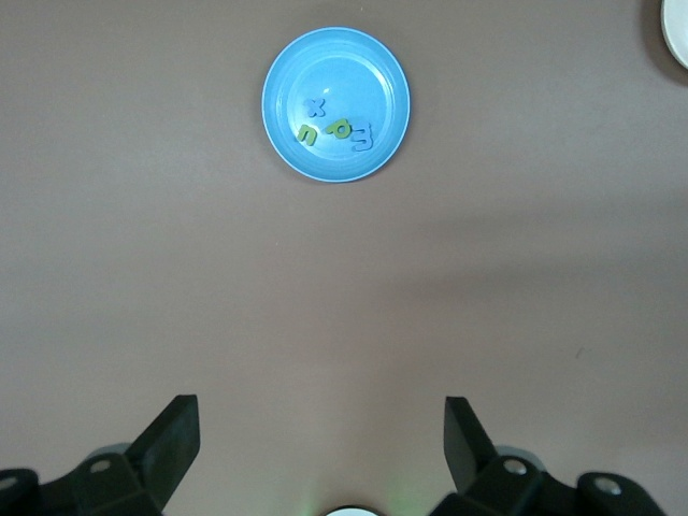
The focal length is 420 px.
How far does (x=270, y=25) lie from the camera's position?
1.840ft

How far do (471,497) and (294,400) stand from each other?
0.611 metres

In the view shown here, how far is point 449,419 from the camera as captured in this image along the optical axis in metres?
0.139

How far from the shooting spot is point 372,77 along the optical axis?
0.565 m

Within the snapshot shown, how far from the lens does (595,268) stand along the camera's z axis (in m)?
0.622

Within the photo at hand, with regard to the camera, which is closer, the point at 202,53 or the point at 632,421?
the point at 202,53

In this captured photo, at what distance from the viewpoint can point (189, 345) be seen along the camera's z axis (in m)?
0.649

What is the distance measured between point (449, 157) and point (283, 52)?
267 millimetres

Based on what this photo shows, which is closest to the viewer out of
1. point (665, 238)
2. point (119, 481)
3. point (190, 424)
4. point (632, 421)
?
point (119, 481)

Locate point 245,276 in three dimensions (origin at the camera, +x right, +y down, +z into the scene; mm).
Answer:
(-153, 21, 627)

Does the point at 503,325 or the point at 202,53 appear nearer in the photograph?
the point at 202,53

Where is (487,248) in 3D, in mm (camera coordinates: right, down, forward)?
(208, -20, 617)

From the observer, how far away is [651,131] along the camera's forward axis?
0.584 meters

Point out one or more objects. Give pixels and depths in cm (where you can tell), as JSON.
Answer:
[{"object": "cream-beige plate", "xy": [679, 27]}, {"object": "blue plate", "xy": [285, 75], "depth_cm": 56.1}]

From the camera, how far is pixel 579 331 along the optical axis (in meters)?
0.641

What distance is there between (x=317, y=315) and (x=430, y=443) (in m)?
0.284

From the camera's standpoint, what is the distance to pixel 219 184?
602 mm

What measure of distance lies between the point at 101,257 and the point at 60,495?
0.606 m
